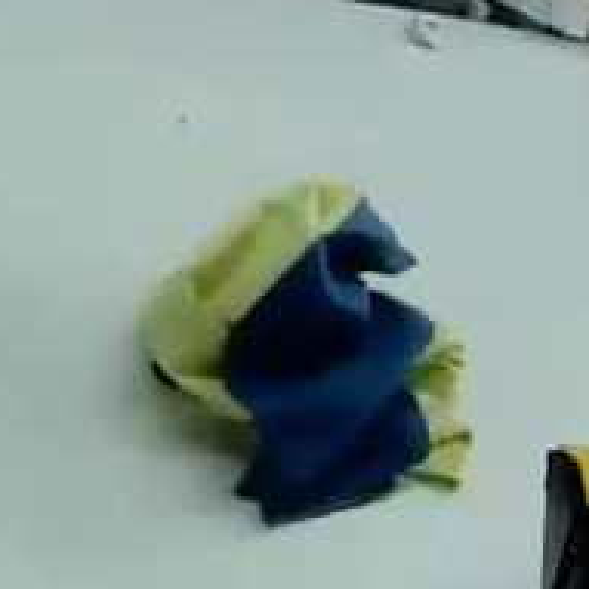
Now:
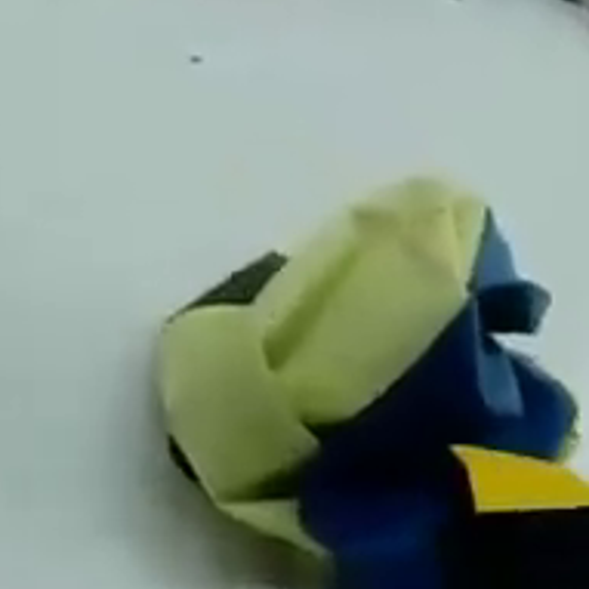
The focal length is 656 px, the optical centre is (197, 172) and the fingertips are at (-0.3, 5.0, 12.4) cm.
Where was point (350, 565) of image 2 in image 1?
[264, 425]
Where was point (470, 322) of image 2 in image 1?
[318, 254]
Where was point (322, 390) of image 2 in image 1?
[232, 303]
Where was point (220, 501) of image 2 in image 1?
[180, 378]
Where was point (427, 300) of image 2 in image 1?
[293, 245]
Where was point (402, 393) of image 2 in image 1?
[277, 302]
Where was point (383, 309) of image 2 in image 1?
[270, 255]
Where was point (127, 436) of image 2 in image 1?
[118, 361]
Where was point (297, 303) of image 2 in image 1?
[215, 255]
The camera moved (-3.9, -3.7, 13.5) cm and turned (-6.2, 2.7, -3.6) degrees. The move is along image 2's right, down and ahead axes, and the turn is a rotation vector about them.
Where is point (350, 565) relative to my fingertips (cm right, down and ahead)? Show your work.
Match in image 1: (264, 425)
Lens distortion: too large to triangulate
Depth by eye ≈ 16.7 cm
Right of the camera ≈ 4.6 cm
Down from the camera ≈ 11.8 cm
From the fingertips = (right, down, depth) - fingertips = (4.6, 11.8, 16.7) - (-0.3, 5.0, 12.4) = (4.9, 6.8, 4.3) cm
Between the fingers? no
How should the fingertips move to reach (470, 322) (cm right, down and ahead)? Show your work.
Match in image 1: (318, 254)
Lens distortion: too large to triangulate
Depth by eye ≈ 17.9 cm
Right of the camera ≈ 8.1 cm
Down from the camera ≈ 4.5 cm
From the fingertips = (right, down, depth) - fingertips = (8.1, 4.5, 17.9) - (-0.3, 5.0, 12.4) = (8.4, -0.5, 5.5) cm
Between the fingers? no
